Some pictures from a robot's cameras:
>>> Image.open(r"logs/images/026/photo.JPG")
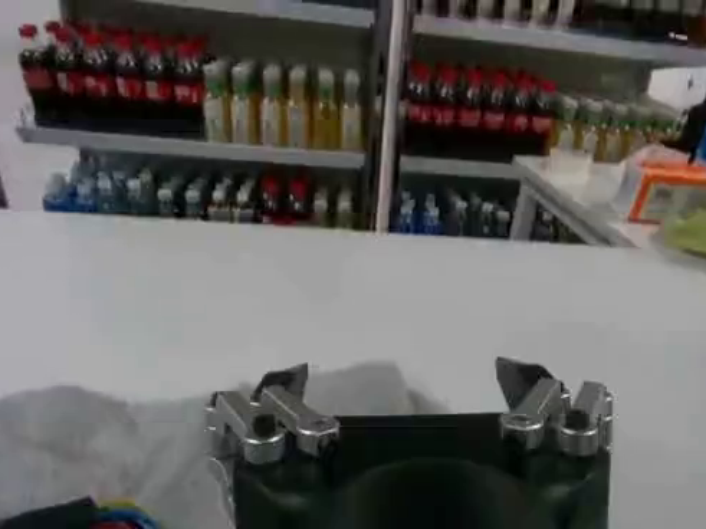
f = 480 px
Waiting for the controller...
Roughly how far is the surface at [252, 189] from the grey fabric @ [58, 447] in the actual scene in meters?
1.234 m
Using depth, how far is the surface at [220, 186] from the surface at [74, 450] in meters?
1.242 m
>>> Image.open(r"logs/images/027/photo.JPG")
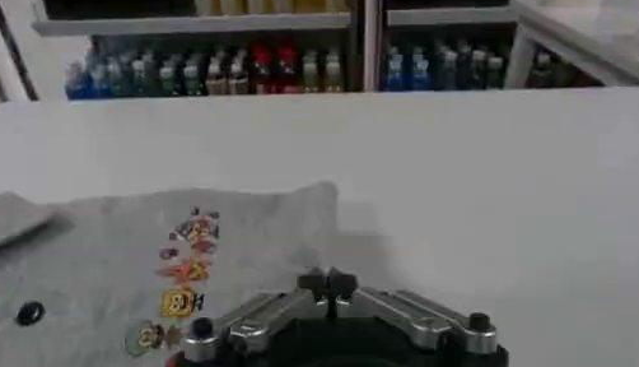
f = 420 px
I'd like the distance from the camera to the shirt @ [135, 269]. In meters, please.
0.262 m
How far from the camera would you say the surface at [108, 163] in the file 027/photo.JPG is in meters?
0.393 m
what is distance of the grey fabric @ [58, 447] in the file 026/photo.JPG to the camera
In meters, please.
0.293 m
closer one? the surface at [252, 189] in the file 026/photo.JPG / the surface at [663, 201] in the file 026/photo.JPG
The surface at [663, 201] in the file 026/photo.JPG
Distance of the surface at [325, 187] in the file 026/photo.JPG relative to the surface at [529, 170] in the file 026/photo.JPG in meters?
0.663 m
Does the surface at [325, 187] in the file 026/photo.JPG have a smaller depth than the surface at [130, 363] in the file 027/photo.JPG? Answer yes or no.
No
